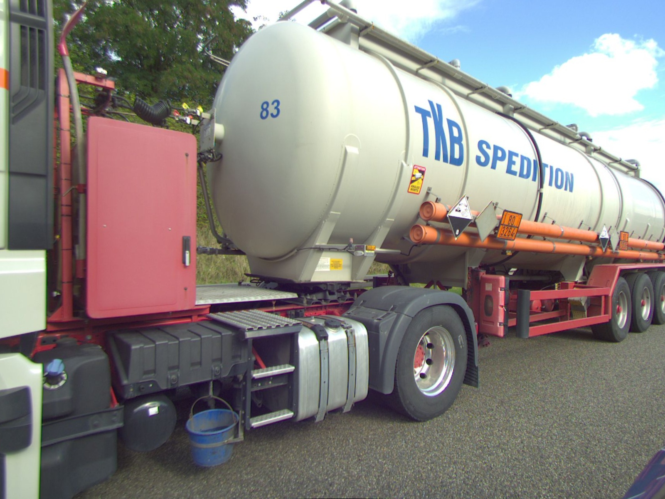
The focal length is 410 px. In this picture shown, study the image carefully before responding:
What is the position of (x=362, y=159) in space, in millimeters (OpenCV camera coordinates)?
(243, -702, 3312)

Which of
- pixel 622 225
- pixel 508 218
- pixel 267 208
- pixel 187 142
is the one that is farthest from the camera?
pixel 622 225

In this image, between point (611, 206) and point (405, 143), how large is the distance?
16.7ft

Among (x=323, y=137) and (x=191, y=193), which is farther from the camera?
(x=323, y=137)

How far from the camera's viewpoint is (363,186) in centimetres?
343

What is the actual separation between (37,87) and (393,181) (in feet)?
8.38

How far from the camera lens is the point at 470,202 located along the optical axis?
3829 millimetres

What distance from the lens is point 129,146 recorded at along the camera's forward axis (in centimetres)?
238

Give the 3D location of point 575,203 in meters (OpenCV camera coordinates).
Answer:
(3.52, -0.63, 5.87)

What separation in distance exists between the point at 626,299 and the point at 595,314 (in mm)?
969

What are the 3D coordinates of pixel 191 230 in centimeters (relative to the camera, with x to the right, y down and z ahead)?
(-88, -11, 260)

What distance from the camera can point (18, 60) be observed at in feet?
5.97

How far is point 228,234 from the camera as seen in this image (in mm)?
4320

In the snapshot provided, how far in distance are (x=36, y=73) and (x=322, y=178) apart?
1.84 m

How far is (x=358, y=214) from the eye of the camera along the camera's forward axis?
3.59m

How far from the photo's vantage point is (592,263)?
774 centimetres

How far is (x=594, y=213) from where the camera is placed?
639 centimetres

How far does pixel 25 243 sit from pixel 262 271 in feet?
7.67

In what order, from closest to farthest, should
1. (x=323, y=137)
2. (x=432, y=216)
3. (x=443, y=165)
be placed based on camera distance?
1. (x=323, y=137)
2. (x=432, y=216)
3. (x=443, y=165)

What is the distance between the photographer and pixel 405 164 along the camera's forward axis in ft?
11.9

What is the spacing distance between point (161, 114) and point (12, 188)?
1.23 meters

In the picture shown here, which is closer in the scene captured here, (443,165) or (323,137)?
(323,137)

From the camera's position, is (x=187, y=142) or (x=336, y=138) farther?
(x=336, y=138)
